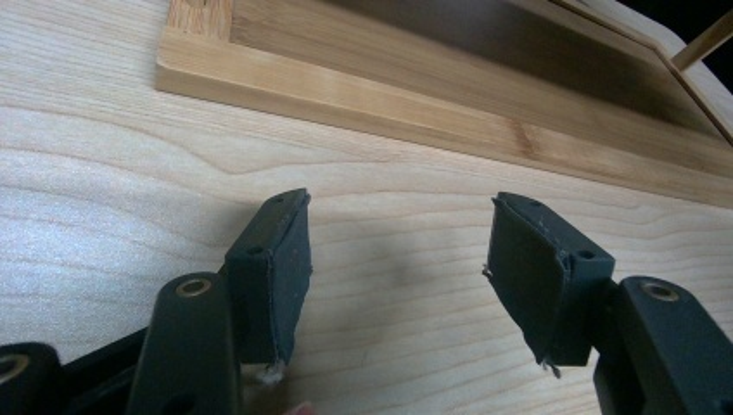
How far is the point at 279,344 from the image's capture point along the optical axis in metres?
0.071

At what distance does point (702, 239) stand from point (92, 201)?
0.306 metres

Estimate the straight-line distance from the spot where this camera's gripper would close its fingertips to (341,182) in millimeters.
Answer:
30

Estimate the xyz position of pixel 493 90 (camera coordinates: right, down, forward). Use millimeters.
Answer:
(69, -64, 204)

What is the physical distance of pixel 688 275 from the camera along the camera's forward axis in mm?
198

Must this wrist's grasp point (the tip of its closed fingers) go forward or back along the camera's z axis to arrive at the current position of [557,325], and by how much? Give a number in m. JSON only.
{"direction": "back", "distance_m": 0.038}

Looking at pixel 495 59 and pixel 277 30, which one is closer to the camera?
pixel 277 30

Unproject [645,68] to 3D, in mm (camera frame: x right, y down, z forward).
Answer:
(267, -134, 356)

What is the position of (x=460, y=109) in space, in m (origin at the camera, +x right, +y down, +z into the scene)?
(0.042, -0.044, 0.168)

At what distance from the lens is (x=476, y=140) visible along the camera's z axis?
0.163 m

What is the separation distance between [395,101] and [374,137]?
0.056ft

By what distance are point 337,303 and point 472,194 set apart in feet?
0.264

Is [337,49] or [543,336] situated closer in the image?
[543,336]

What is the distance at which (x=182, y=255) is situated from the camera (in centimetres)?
9.6

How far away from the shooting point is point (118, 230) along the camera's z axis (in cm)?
9.3

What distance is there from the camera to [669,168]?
0.236 meters

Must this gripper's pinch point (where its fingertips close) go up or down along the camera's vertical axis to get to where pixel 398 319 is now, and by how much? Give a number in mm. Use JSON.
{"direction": "down", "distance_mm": 26}

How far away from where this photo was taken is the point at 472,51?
219mm

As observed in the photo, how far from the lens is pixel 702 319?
0.059m

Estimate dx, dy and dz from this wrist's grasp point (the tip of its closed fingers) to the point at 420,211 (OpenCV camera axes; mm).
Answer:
(11, -6, 27)

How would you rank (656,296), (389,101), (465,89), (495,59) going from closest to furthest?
(656,296) → (389,101) → (465,89) → (495,59)

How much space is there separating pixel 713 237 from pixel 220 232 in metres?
0.291

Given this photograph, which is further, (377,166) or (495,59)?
(495,59)

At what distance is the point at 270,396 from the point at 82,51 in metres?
0.118

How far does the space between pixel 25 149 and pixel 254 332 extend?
7.9 cm

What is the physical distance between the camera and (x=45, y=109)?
101mm

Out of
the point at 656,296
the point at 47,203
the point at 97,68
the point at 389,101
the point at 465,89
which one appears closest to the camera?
the point at 656,296
